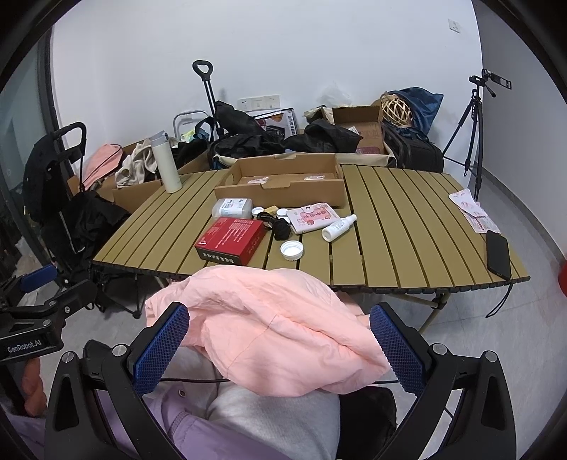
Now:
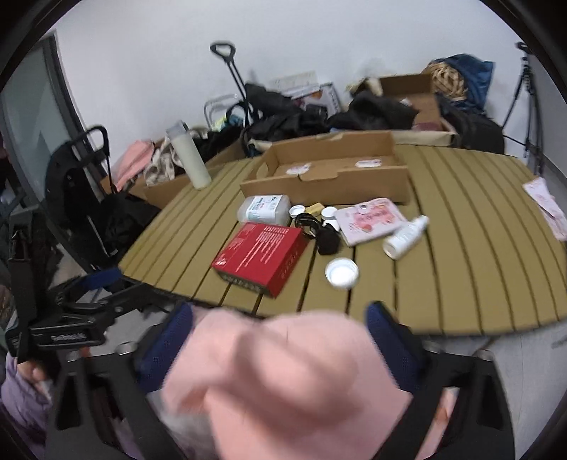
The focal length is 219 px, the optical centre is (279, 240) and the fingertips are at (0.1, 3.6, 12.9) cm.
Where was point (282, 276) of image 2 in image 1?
[249, 252]
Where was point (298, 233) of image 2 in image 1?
[260, 224]
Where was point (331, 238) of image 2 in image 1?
[284, 228]
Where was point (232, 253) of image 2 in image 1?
[211, 236]
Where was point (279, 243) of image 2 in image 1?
[246, 230]
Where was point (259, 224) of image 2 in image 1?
[230, 218]
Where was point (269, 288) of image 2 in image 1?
[240, 259]
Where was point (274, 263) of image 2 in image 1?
[244, 242]
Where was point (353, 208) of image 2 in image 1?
[300, 209]
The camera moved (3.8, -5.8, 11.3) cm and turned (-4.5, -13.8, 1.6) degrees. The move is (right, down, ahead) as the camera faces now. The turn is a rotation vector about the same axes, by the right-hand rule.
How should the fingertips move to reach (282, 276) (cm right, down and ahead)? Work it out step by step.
In image 1: (249, 252)
Lens distortion: small
Without the rotation = (249, 252) rotated by (4.5, 13.8, -1.6) degrees = (302, 235)
Shift in y = 235 - 276 = -41 px
Pixels from centre = 235 - 240 = -5 px
Depth = (focal length · move down - pixels from centre · move ahead) / shift = (219 · (-5.8) - (-5) · 11.3) / (-41) = (-1270.2 - (-56.5)) / (-41) = -1213.7 / (-41) = 29.6 cm
Right of the camera = (x - centre x) · depth / focal length = (282 - 279) · 29.6 / 219 = 0.4 cm
Down from the camera = (y - centre y) · depth / focal length = (276 - 240) · 29.6 / 219 = 4.9 cm
Offset = (right, down, depth) - fingertips = (0.4, 4.9, 29.6) - (0.1, 3.6, 12.9) = (0.3, 1.3, 16.7) cm
Is that point where the fingertips would close? no
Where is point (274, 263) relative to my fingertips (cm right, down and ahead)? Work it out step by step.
In image 1: (244, 242)
Lens distortion: small
Without the rotation = (244, 242) rotated by (4.5, 13.8, -1.6) degrees = (297, 225)
Shift in y = 225 - 263 = -38 px
Pixels from centre = 225 - 240 = -15 px
Depth = (focal length · move down - pixels from centre · move ahead) / shift = (219 · (-5.8) - (-15) · 11.3) / (-38) = (-1270.2 - (-169.5)) / (-38) = -1100.7 / (-38) = 29.0 cm
Right of the camera = (x - centre x) · depth / focal length = (274 - 279) · 29.0 / 219 = -0.7 cm
Down from the camera = (y - centre y) · depth / focal length = (263 - 240) · 29.0 / 219 = 3.0 cm
Offset = (right, down, depth) - fingertips = (-0.7, 3.0, 29.0) - (0.1, 3.6, 12.9) = (-0.8, -0.6, 16.1) cm
Is that point where the fingertips would close? no
